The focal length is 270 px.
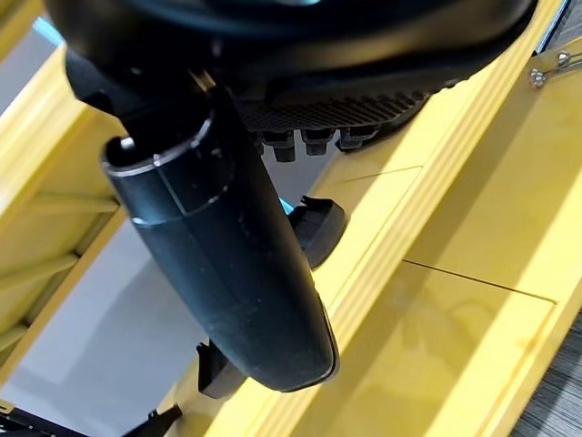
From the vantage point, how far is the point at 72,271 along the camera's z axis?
683 mm

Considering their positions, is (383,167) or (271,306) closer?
(271,306)

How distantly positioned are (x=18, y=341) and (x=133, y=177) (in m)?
0.885

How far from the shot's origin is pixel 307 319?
3.61 inches

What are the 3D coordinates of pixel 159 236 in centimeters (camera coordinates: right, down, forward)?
(-3.2, 0.2, 6.8)

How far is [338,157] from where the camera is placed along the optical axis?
77.9cm

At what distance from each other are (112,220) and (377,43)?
31.29 inches

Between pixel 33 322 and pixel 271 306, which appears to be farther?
pixel 33 322

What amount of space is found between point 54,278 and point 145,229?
809 mm

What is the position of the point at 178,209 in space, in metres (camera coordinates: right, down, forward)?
(-0.026, -0.004, 0.063)

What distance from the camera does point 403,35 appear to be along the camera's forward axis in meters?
0.049

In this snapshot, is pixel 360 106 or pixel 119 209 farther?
pixel 119 209

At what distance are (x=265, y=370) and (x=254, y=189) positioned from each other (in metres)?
0.064

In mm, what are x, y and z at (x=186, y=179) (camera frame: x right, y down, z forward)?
(-23, -10, 61)

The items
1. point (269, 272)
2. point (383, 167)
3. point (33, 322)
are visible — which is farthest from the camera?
point (33, 322)

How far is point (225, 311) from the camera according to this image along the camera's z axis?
3.11 inches

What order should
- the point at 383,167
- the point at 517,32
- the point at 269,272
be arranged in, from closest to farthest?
1. the point at 517,32
2. the point at 269,272
3. the point at 383,167

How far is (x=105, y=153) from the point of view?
0.222ft

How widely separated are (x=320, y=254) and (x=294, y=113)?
0.410m

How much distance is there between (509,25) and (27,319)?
948mm

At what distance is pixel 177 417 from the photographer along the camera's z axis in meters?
0.595

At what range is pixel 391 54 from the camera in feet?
0.169

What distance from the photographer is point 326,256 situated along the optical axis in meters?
0.473
